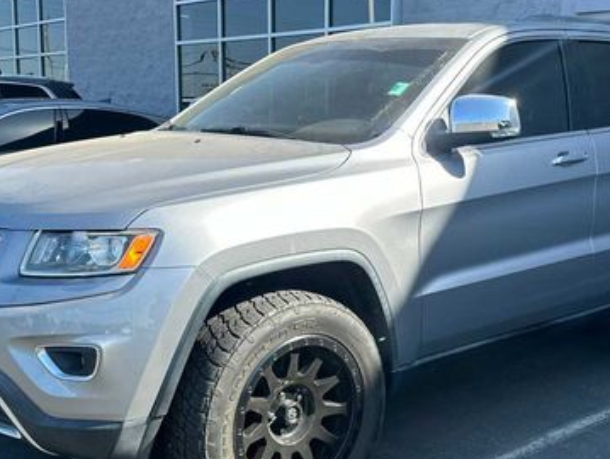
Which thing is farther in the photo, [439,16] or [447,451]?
[439,16]

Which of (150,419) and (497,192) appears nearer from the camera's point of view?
(150,419)

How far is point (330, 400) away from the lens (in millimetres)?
3331

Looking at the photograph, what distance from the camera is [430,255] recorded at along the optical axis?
3.58 meters

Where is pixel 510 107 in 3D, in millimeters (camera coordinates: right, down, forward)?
(811, -478, 3565)

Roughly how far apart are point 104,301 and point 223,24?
12.5 m

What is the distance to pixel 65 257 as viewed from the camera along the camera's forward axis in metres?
2.90

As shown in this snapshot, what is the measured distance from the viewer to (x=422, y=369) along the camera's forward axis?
149 inches

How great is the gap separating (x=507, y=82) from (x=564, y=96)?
1.35 feet

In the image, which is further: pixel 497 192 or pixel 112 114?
pixel 112 114

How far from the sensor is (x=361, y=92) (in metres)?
3.94

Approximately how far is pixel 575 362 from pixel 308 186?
266cm

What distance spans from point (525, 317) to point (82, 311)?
6.82ft

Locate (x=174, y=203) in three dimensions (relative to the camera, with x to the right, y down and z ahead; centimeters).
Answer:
(-42, -8, 296)

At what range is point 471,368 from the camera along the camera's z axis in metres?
5.11

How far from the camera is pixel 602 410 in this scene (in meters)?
4.42

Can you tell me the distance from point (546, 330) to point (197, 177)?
77.6 inches

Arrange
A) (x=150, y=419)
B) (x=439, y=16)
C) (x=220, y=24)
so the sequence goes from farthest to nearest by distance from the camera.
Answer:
(x=220, y=24), (x=439, y=16), (x=150, y=419)

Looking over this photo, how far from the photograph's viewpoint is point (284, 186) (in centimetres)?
319

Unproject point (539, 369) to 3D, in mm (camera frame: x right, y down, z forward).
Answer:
(1328, 793, 5063)

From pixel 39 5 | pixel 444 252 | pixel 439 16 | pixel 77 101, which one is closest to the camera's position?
pixel 444 252

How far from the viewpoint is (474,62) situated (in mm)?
3917

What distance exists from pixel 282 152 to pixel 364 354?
85 centimetres
